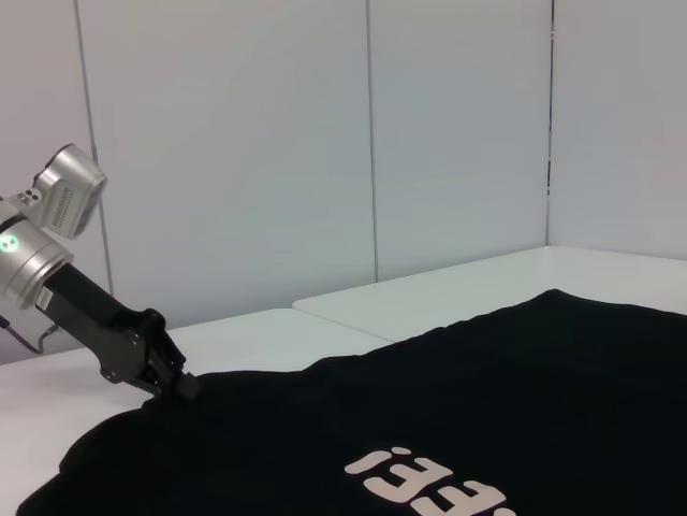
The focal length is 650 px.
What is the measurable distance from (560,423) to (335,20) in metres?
0.670

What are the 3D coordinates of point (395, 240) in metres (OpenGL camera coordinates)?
(0.075, 0.031, -1.068)

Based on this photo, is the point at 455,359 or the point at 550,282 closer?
the point at 455,359

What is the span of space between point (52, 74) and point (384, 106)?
1.541ft

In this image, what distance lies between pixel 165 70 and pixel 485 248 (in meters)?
0.628

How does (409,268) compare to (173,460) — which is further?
(409,268)

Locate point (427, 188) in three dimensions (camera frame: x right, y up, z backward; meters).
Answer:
(0.129, 0.118, -1.083)

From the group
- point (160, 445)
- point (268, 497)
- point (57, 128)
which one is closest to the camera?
point (268, 497)

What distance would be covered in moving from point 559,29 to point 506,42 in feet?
0.394

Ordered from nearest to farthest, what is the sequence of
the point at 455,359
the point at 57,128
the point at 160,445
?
the point at 160,445 < the point at 455,359 < the point at 57,128

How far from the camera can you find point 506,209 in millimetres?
1182

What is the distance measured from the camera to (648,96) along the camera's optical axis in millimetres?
1056

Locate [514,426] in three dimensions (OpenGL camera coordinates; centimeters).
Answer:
(12.5, -12.7, -49.7)

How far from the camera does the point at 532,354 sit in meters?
0.656

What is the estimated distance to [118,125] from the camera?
32.30 inches

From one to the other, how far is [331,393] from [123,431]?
0.170m

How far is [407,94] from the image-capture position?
102.9 cm

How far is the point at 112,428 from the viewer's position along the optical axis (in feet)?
1.648

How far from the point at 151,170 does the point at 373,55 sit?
375 millimetres

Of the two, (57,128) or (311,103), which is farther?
(311,103)

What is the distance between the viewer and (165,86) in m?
0.840

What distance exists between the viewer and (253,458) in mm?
456

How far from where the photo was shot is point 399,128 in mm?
1034
